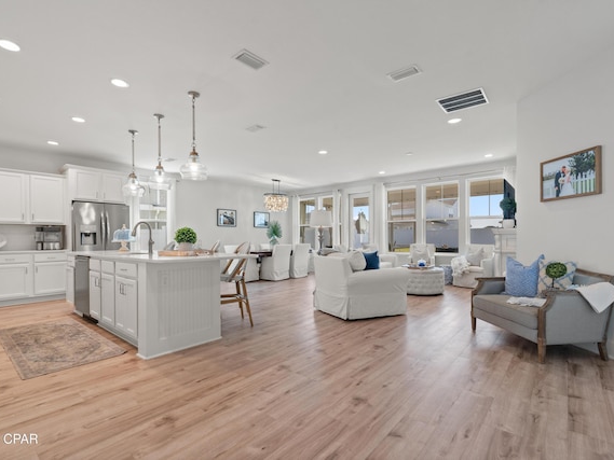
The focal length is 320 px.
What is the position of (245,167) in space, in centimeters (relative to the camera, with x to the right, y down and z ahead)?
(-144, -147, 743)

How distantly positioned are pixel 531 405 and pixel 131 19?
393cm

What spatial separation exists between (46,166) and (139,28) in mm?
5078

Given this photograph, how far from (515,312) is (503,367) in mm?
616

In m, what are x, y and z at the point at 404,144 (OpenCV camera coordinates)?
(1.73, -1.52, 5.67)

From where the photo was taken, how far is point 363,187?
30.7ft

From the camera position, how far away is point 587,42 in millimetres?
2743

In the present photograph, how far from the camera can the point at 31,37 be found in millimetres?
2541

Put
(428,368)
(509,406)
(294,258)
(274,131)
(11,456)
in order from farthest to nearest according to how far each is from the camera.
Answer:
(294,258) → (274,131) → (428,368) → (509,406) → (11,456)

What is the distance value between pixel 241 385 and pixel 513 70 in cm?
382

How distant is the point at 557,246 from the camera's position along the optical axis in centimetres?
349

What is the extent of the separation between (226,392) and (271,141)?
4.14 m

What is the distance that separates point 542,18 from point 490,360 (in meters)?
2.82

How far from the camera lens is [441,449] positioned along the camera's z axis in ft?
5.58

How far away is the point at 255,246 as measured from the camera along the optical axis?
946 cm

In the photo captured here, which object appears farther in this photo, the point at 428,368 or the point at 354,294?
the point at 354,294

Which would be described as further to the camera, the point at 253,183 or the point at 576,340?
the point at 253,183

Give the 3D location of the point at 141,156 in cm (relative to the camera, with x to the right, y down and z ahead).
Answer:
(-329, -146, 632)

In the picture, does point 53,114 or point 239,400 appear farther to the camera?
point 53,114

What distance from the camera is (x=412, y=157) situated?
21.6 feet

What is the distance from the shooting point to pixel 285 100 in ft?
12.4

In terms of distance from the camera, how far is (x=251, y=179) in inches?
353

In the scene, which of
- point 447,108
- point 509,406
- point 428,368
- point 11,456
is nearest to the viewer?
point 11,456
